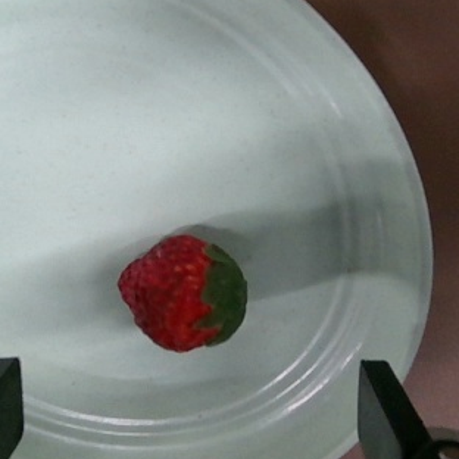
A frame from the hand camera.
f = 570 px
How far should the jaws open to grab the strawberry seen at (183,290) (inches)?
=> about 1.2 in
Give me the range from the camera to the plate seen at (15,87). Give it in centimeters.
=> about 16.3 cm
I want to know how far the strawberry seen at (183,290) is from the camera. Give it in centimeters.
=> about 15.2 cm
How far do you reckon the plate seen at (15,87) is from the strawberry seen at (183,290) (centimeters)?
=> about 7.5 cm
